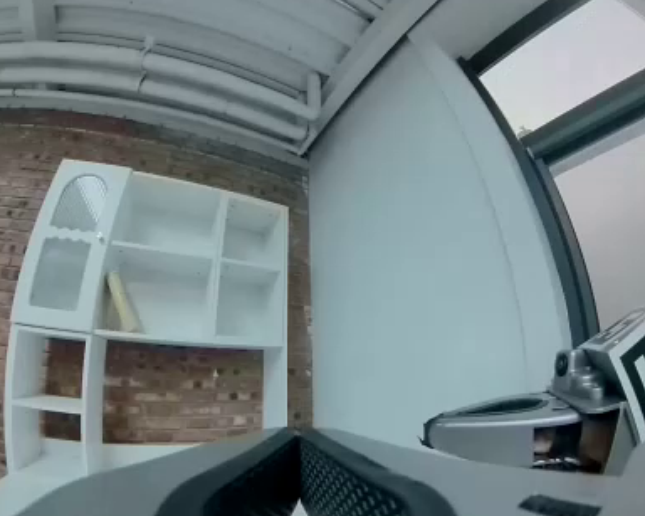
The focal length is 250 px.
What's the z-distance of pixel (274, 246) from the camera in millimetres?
1184 millimetres
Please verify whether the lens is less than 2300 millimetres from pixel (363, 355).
yes
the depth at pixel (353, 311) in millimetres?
1163 millimetres
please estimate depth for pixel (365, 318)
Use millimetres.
1094 millimetres
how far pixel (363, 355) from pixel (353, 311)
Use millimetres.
211 millimetres
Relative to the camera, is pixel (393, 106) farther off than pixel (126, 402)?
yes
